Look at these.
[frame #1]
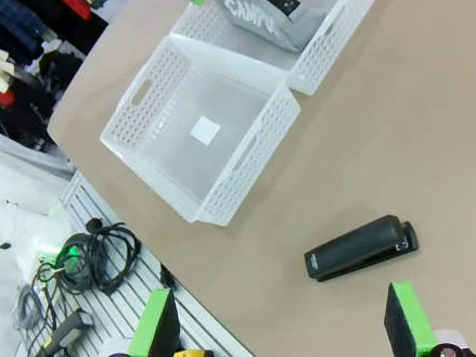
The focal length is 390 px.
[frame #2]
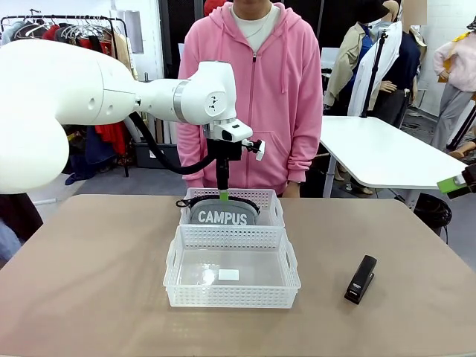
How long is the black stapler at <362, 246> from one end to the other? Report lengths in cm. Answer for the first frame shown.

12.1 centimeters

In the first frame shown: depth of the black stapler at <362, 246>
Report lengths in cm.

38.1 centimeters

